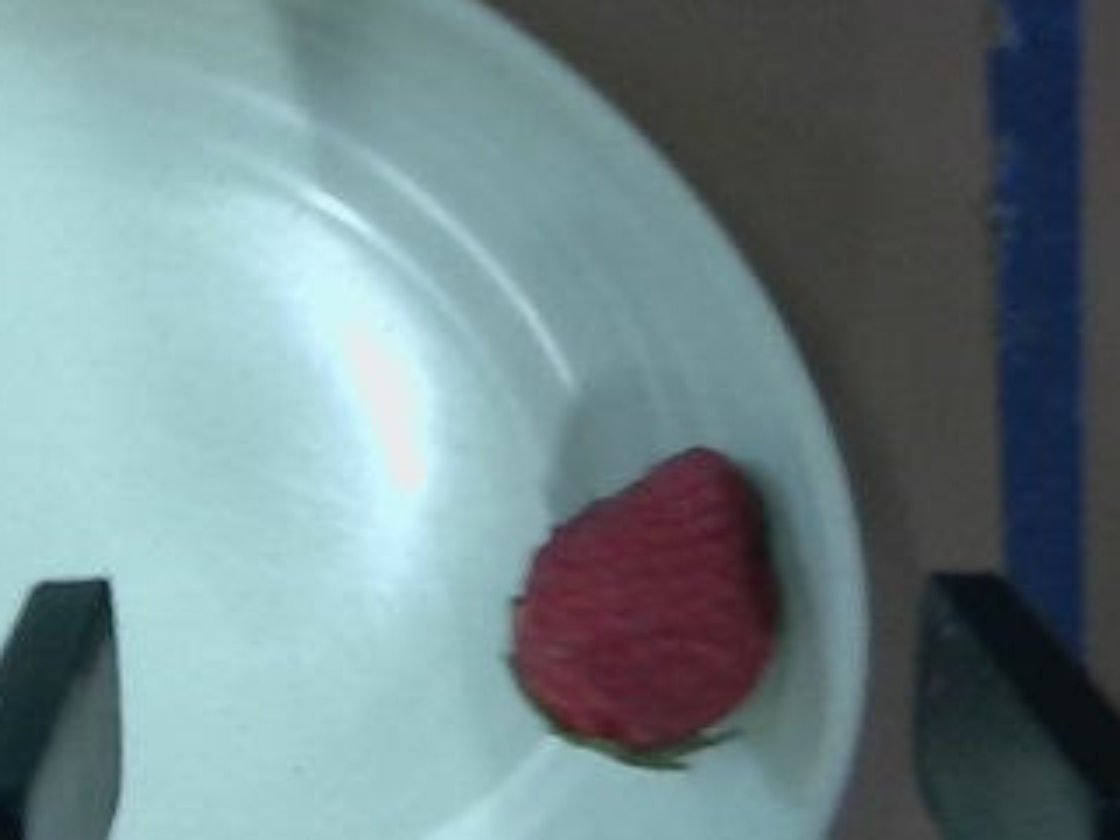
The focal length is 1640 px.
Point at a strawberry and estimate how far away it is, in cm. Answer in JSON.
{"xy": [645, 607], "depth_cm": 19.2}
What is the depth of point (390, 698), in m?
0.228
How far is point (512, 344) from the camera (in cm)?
19.6
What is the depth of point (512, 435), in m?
0.203
